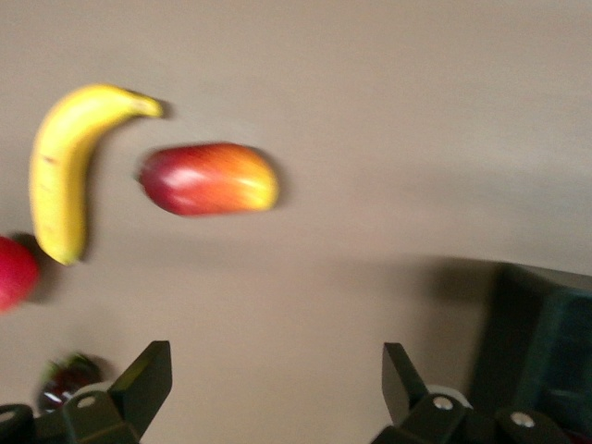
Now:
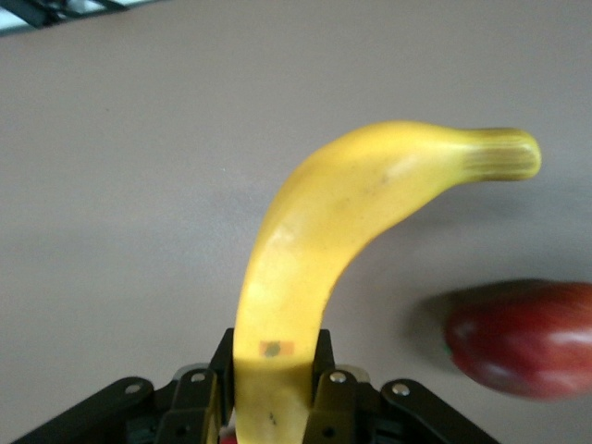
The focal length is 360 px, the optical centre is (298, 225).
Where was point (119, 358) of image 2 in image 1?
out of view
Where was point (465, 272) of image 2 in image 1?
[180, 134]
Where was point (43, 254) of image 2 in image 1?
out of view
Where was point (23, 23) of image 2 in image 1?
out of view
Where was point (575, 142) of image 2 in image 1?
[266, 44]
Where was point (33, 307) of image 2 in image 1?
out of view
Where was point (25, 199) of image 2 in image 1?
out of view
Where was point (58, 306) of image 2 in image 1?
out of view
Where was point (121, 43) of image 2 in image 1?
out of view
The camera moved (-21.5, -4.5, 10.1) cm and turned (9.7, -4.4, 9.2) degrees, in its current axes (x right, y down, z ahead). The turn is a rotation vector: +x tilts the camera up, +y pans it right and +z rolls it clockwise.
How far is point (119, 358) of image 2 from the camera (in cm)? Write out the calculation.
Match in image 1: out of view, so can't triangulate
Depth by eye ≈ 31.3 cm
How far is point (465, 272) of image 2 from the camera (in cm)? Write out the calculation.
Match in image 1: (180, 134)
Lens distortion: small
With the camera's turn undone = (180, 134) rotated by (-9.7, 4.4, -9.2) degrees = (205, 215)
Shift in x = 205 − 465 = -260 px
Pixels from centre = 205 − 298 = -93 px
Depth = (focal length × move right − pixels from centre × move ahead) / shift = (360 × (-21.5) − (-93) × 10.1) / (-260) = (-7740 − (-939.3)) / (-260) = -6800.7 / (-260) = 26.2 cm
